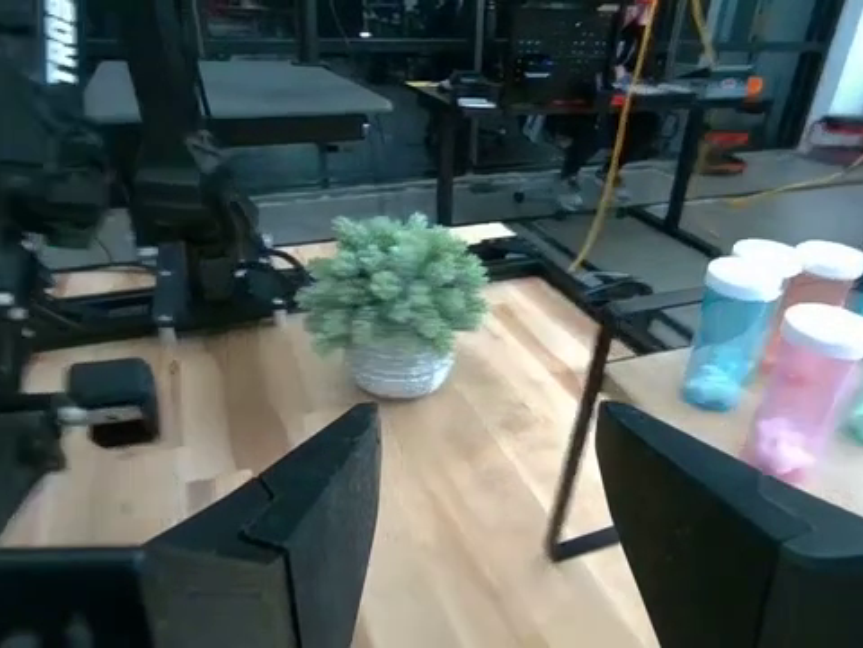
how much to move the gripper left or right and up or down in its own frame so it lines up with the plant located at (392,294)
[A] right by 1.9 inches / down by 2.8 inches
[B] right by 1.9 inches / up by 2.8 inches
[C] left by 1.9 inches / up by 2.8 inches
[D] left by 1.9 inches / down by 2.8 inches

D

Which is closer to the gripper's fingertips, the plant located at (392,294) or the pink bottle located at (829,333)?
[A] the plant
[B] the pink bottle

B

